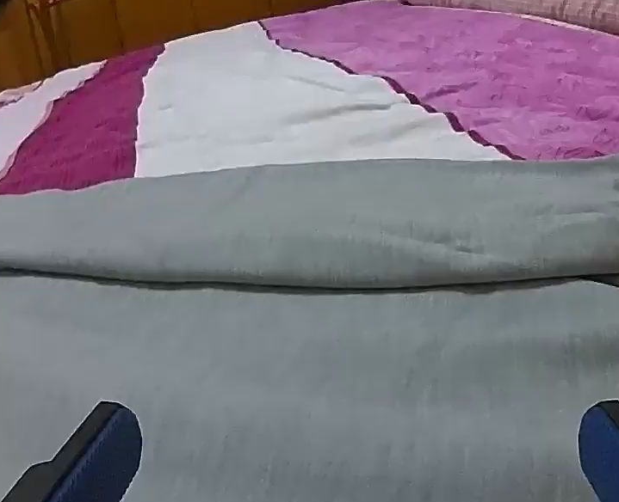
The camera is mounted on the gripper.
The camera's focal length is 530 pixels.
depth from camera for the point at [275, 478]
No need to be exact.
Its depth is about 17 cm.

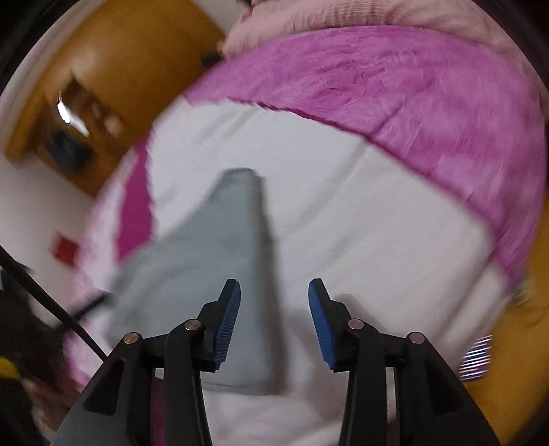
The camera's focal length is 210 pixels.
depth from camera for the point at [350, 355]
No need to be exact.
Its depth is about 6 cm.

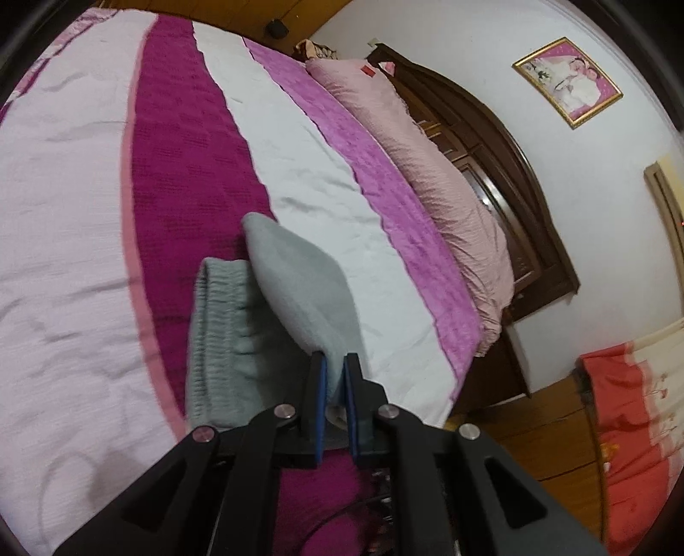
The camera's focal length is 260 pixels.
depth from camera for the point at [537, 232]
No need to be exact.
Its depth is about 106 cm.

